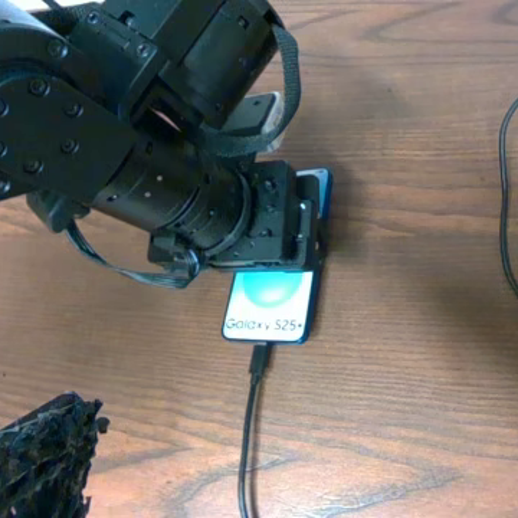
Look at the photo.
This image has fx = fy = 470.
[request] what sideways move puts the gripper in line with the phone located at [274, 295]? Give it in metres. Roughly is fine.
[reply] 0.03 m left.
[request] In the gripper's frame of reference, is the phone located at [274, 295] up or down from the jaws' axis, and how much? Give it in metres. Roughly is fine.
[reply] 0.11 m down.
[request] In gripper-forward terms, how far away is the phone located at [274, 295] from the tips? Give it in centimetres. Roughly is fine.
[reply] 24 cm.
